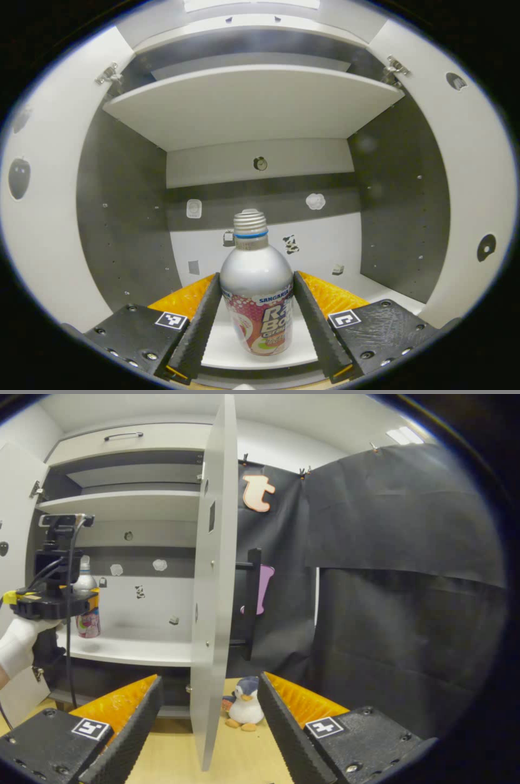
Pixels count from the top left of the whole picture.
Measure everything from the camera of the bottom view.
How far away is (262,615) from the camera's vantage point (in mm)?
1083

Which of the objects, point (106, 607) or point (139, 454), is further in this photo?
point (106, 607)

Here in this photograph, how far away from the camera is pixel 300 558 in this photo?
44.52 inches

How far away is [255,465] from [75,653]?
4.308 feet

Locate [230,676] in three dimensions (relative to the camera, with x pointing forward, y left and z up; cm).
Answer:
(106.1, 15.1, -57.9)

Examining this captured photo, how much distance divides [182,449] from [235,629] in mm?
935

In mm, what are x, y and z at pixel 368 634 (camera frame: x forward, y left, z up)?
(786, -504, -213)

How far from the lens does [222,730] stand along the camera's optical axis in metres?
0.53

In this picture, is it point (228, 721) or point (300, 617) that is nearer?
point (228, 721)

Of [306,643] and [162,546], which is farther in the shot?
[306,643]

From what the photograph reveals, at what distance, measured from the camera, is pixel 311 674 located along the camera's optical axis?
1.04m

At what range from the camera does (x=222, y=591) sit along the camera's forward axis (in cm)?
18.7

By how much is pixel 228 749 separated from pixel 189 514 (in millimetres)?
875

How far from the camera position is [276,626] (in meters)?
1.12

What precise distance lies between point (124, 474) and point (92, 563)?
392 millimetres

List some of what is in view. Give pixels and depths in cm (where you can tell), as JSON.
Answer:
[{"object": "small grey-and-white plush penguin", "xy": [245, 711], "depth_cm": 56.5}, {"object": "pale wooden tabletop", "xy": [174, 770]}]

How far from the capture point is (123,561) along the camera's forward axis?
0.58 m

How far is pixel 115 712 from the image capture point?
6.6 centimetres
